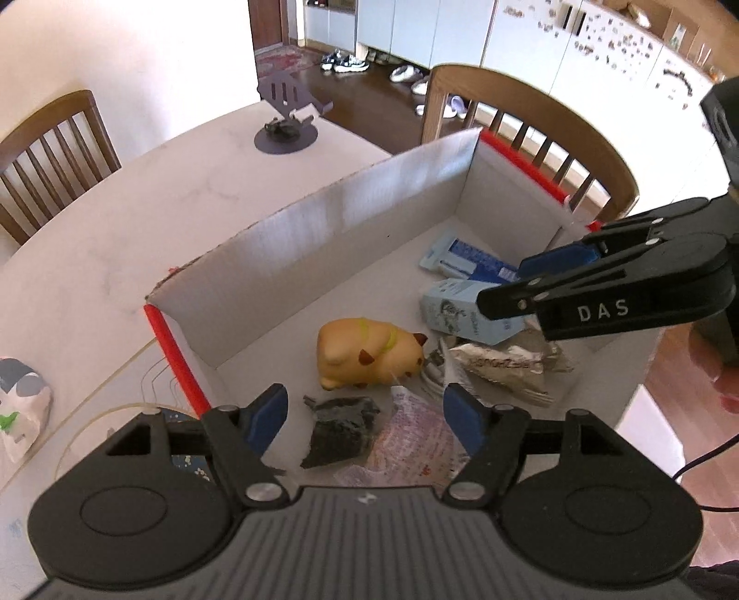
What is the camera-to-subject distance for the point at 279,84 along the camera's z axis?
0.338 m

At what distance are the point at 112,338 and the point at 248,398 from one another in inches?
6.11

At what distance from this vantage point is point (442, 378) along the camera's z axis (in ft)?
0.780

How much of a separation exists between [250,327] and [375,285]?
112mm

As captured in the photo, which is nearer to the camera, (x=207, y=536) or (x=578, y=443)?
(x=207, y=536)

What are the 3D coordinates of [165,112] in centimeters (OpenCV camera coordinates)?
(-65.2, -63.4, 85.0)

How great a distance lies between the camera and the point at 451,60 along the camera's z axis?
1587mm

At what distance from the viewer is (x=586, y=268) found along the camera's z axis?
0.126m

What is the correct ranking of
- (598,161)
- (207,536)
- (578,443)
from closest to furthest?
(207,536) → (578,443) → (598,161)

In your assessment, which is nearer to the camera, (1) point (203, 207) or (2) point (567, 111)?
(1) point (203, 207)

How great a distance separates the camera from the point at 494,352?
0.228 meters

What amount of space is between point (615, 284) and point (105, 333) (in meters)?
0.374

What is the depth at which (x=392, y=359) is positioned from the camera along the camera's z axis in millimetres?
222

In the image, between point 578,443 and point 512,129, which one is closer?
point 578,443

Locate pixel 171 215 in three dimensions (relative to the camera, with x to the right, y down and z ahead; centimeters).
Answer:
(-21.5, -10.2, 32.9)

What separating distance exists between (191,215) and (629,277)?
1.232ft

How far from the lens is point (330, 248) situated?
24.6 centimetres

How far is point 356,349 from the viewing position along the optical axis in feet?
0.713

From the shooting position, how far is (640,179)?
1.213 m

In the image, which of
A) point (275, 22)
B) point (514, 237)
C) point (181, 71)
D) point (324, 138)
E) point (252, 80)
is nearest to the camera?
point (514, 237)

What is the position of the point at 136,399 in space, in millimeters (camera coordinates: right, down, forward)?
(-193, 77, 236)

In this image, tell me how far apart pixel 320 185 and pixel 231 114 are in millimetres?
229

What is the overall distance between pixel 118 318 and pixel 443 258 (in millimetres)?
309
